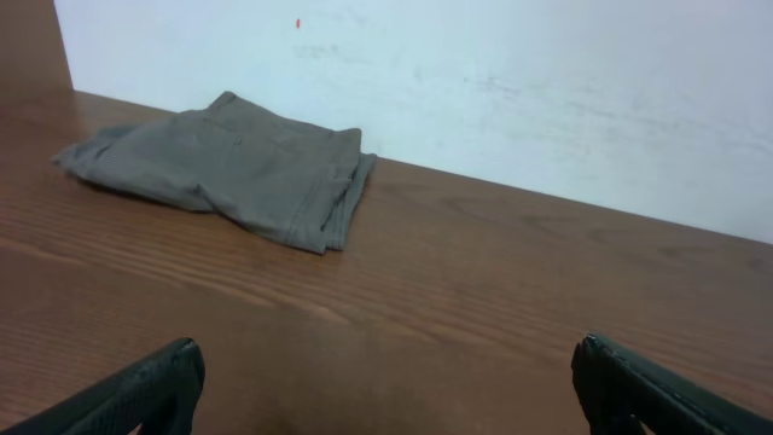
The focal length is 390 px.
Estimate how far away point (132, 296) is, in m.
0.295
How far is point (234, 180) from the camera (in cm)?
40.8
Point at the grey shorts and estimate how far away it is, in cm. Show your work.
Pixel: (224, 170)
Endpoints: (126, 125), (360, 199)
Apparent size = √((360 - 126)² + (199 - 125)²) = 245 px
Physical size ≈ 26.8 cm
Distance = focal length · physical size / apparent size = 390 · 26.8 / 245 = 42.7 cm
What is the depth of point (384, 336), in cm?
31.4
